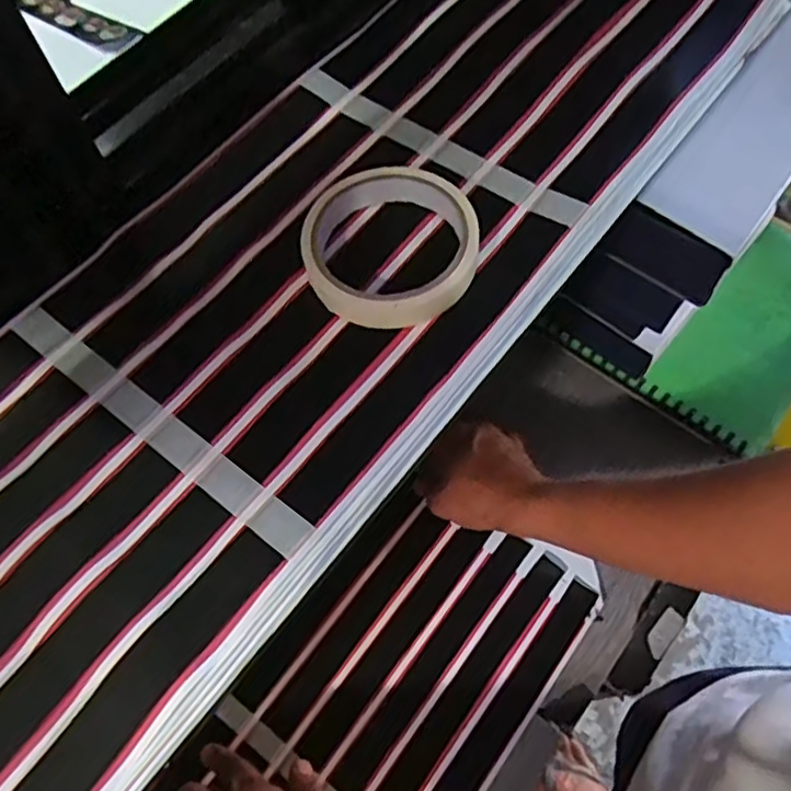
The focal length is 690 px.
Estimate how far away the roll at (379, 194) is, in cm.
36.6
